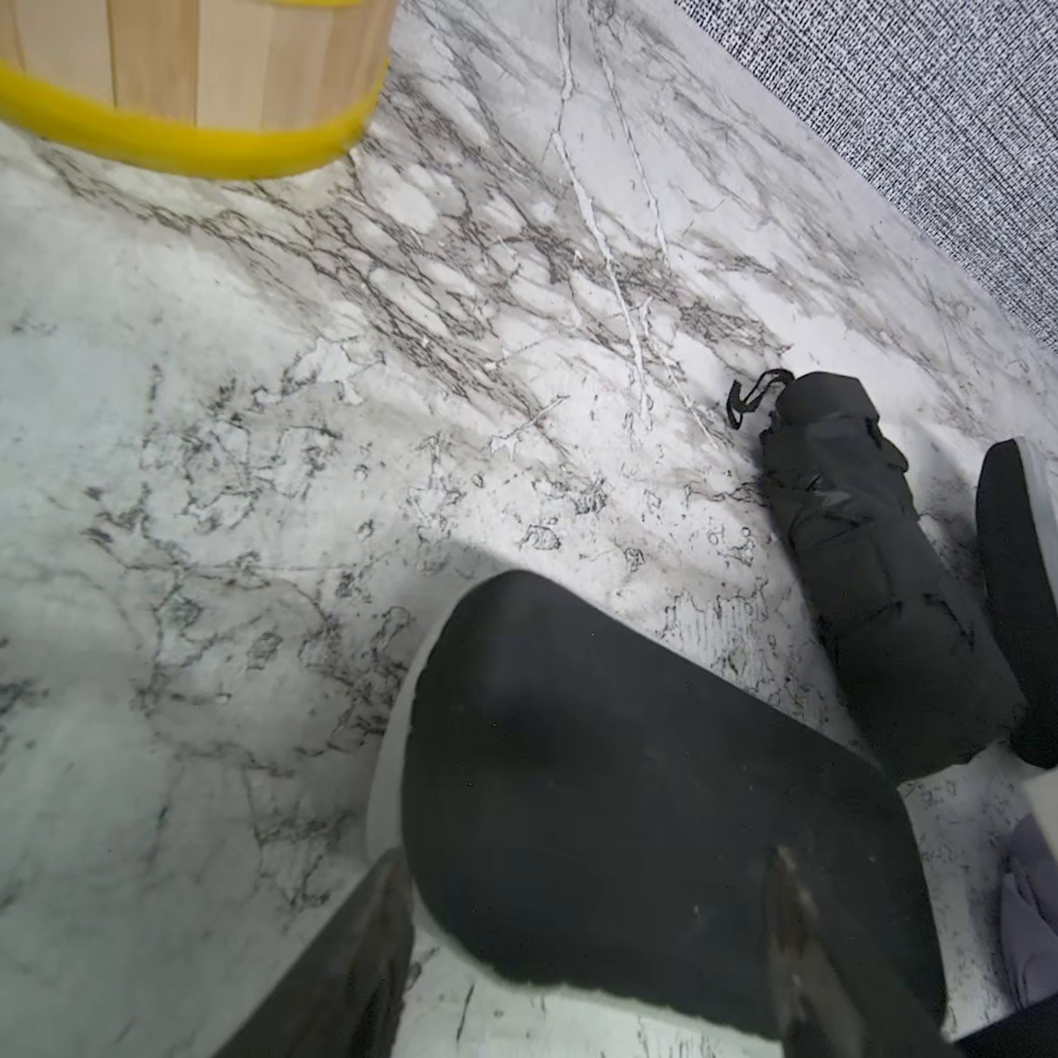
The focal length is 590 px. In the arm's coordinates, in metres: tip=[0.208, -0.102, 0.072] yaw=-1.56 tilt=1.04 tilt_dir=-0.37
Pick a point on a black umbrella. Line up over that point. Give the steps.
Black umbrella: at (875, 586)
Going straight down, the gripper lands at: (524, 871)
Error right in the image ≈ 0.155 m
Error up in the image ≈ 0.089 m
Image right, in the arm's axes = (cos(yaw), sin(yaw)) = (cos(-1.56), sin(-1.56)) = (0.011, -1.000)
Image up, in the arm's axes = (-sin(yaw), cos(yaw)) = (1.000, 0.011)
Move = error right * image right + error up * image up = 0.155 * (0.011, -1.000) + 0.089 * (1.000, 0.011) = (0.091, -0.154) m
Target = tip + move = (0.208, -0.102) + (0.091, -0.154) = (0.299, -0.256) m
Distance to move = sqrt(0.091^2 + (-0.154)^2) = 0.179 m
Lined up to begin with (within 0.02 m)? 0.179 >= 0.02, so no
